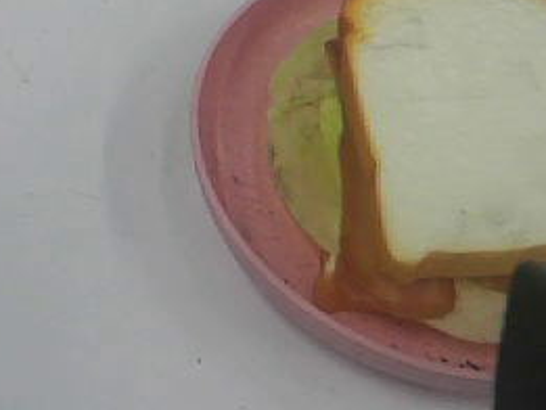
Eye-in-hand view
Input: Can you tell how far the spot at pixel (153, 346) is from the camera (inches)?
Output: about 15.3 inches
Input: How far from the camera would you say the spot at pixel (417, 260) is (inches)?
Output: about 14.1 inches
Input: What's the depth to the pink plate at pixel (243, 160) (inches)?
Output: about 16.7 inches
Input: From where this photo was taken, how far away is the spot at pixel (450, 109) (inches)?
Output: about 15.5 inches
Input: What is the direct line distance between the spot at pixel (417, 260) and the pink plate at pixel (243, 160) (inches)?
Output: about 3.8 inches
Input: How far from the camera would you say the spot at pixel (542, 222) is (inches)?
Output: about 14.7 inches
